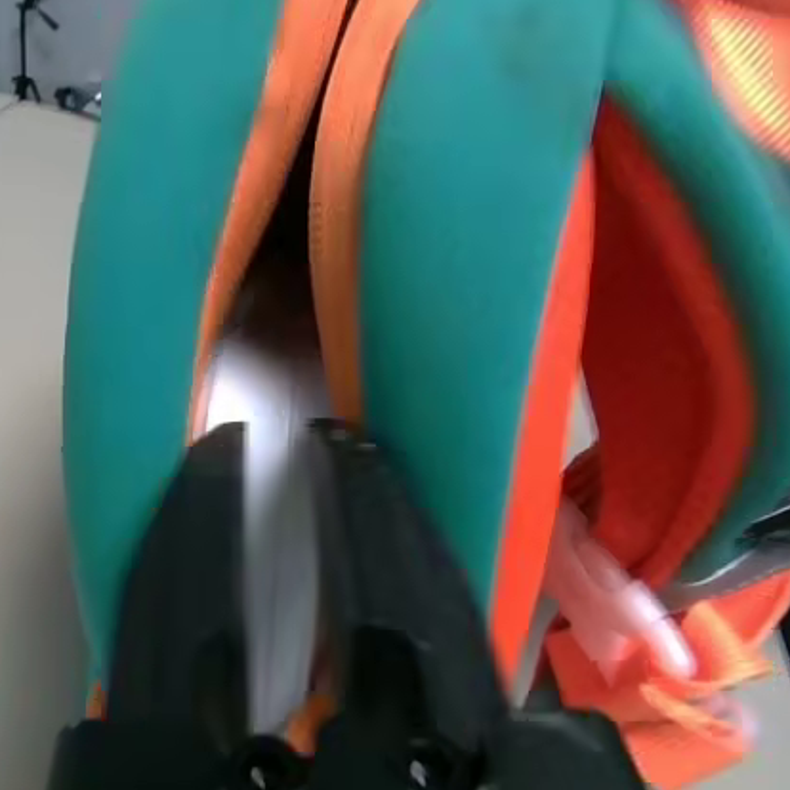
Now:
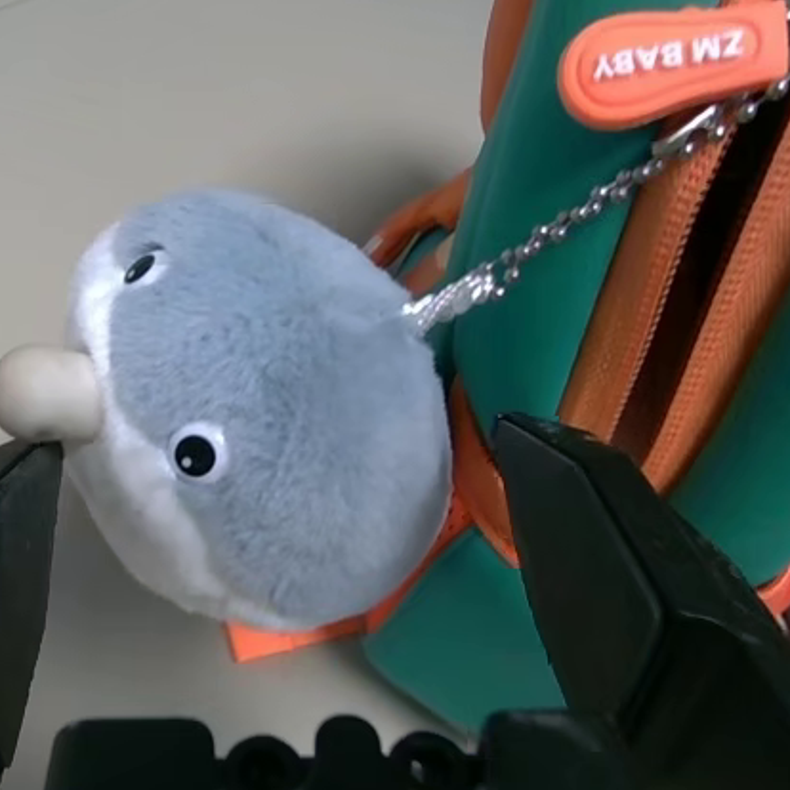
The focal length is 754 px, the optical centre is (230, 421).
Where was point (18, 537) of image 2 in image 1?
on the gripper
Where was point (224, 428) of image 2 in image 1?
out of view
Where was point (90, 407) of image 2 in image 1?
out of view
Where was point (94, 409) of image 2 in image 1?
out of view
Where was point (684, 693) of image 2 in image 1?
on the gripper
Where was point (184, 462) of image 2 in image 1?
out of view
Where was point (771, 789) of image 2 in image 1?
on the gripper
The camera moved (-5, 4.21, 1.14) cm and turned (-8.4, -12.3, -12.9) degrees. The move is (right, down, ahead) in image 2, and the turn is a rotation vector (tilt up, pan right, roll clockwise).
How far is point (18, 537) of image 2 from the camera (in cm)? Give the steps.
In image 1: it moves with the camera, so can't triangulate
Estimated depth ≈ 10.0 cm
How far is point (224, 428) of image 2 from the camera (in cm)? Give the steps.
In image 1: out of view, so can't triangulate
Estimated depth ≈ 11.3 cm
